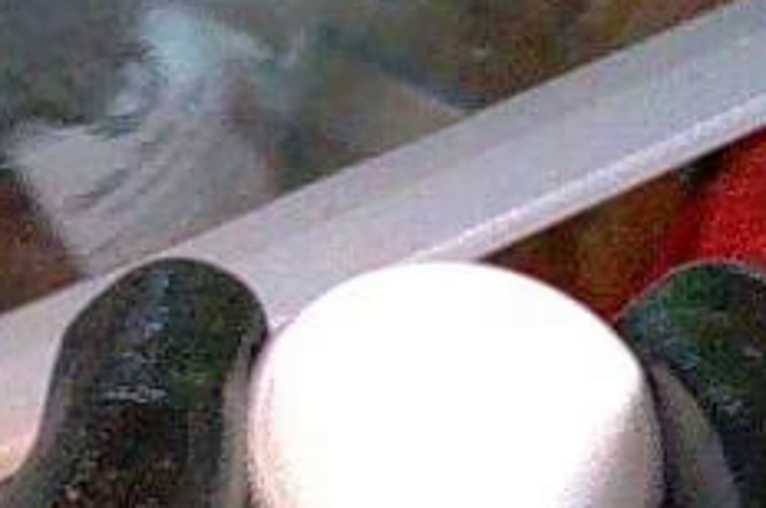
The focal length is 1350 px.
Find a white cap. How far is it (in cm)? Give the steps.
Location: (453, 463)
Endpoints: (252, 483), (658, 483)
Apparent size = 658 − 252 = 406 px
Physical size ≈ 2.5 cm
Distance = focal length × physical size / apparent size = 1350 × 2.5 / 406 = 8.3 cm
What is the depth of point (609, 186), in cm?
30.4
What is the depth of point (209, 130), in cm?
38.4
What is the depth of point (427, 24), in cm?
43.5
